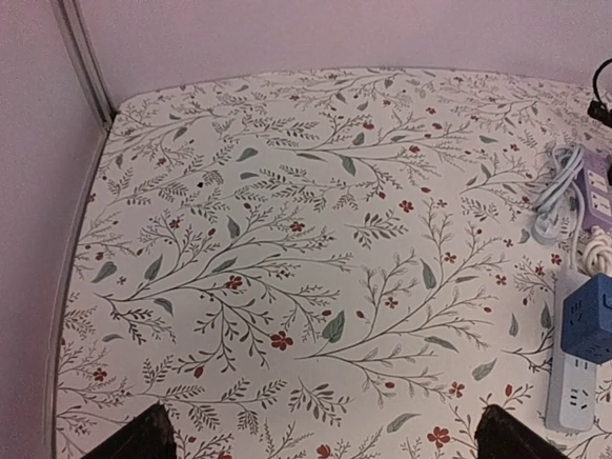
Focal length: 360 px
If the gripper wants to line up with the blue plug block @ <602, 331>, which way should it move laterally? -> Right.
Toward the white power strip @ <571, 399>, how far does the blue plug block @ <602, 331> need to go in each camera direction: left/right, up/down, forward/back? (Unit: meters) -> Left 0.006 meters / down 0.069 meters / forward 0.022 meters.
